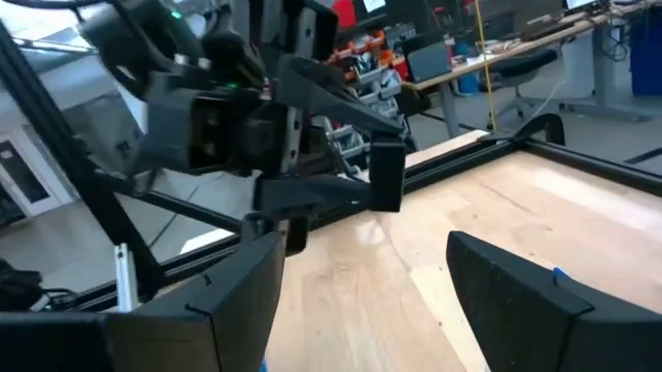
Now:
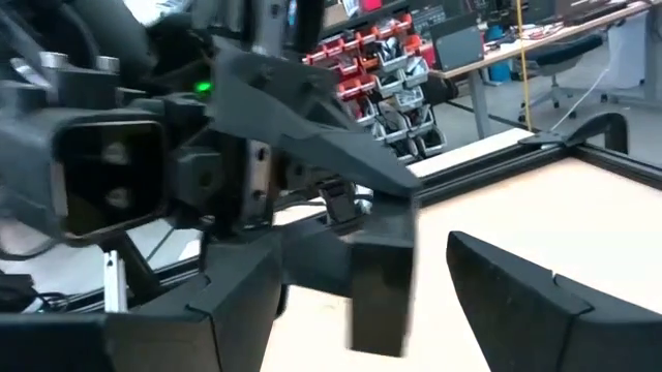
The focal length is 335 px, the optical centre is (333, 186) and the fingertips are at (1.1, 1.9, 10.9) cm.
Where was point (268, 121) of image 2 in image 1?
[310, 95]
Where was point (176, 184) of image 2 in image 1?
[244, 141]
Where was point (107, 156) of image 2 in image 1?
[208, 120]
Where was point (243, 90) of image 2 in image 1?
[296, 77]
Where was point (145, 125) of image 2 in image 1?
[227, 102]
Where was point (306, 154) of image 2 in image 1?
[334, 115]
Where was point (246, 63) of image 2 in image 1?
[297, 62]
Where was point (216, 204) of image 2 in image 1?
[265, 159]
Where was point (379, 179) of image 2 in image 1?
[379, 124]
